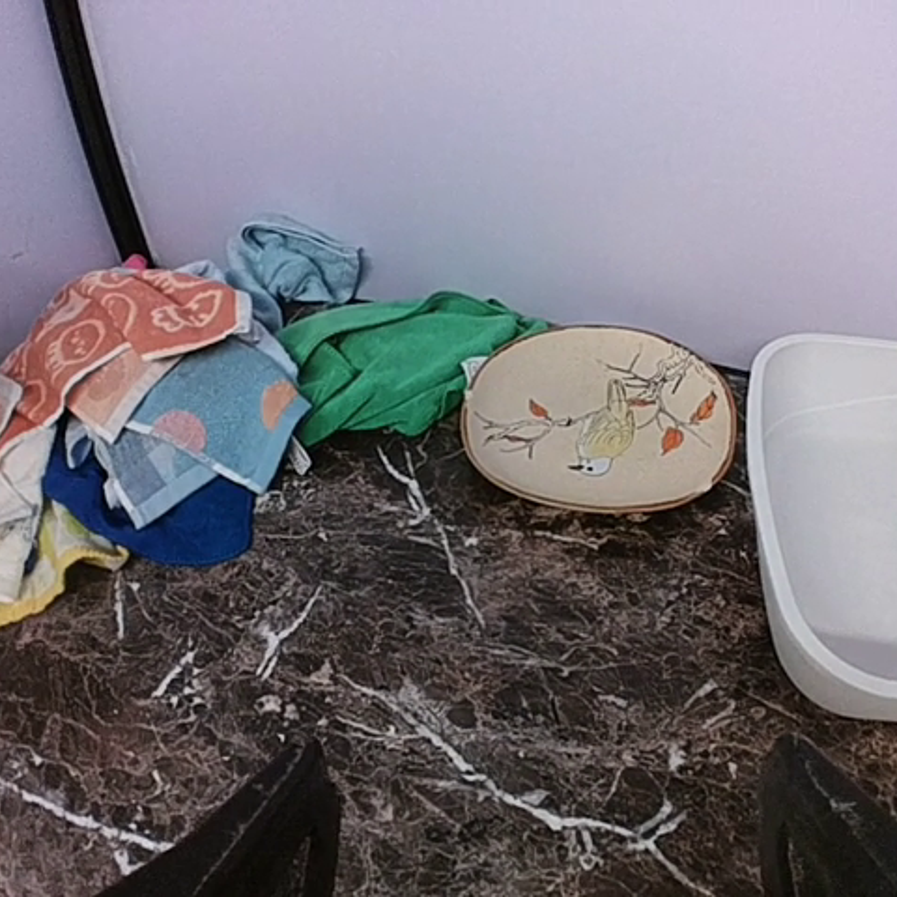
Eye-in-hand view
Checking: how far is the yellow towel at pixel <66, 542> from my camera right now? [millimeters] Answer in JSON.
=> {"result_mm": 358}
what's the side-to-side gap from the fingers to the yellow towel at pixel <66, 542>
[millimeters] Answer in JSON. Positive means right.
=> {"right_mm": -335}
